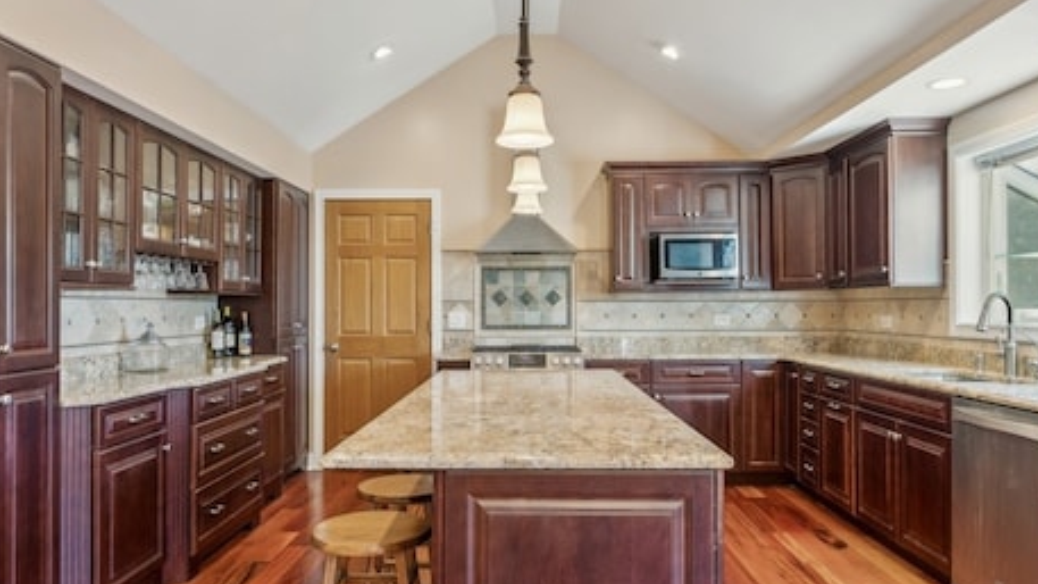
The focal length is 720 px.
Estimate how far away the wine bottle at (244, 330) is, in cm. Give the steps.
Edge pixels: (245, 310), (245, 356)
True size ≈ 29.3 cm
Size in the image = 356 - 310 = 46 px
Distance = focal length · true size / size in the image = 720 · 29.3 / 46 = 458.6 cm
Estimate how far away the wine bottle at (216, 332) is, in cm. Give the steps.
Edge pixels: (218, 306), (218, 357)
True size ≈ 31.4 cm
Size in the image = 357 - 306 = 51 px
Distance = focal length · true size / size in the image = 720 · 31.4 / 51 = 443.3 cm
